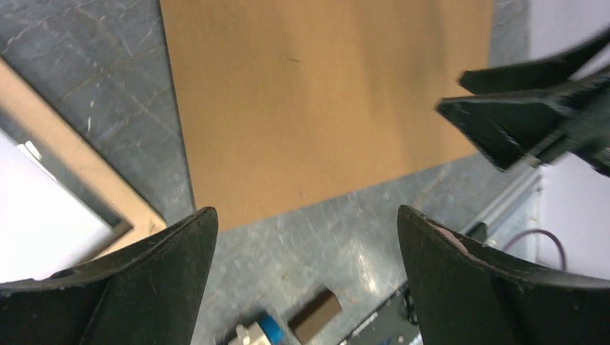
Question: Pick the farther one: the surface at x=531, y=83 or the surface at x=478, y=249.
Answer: surface at x=531, y=83

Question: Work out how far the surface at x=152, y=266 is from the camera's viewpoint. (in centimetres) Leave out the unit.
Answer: 8.6

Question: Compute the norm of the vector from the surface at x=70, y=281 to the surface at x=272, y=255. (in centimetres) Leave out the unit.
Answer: 24.7

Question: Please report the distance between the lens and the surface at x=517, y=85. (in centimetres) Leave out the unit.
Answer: 29.5

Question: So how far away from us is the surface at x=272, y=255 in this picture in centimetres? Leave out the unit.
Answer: 30.4

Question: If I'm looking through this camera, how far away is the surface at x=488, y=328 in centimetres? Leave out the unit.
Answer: 7.2

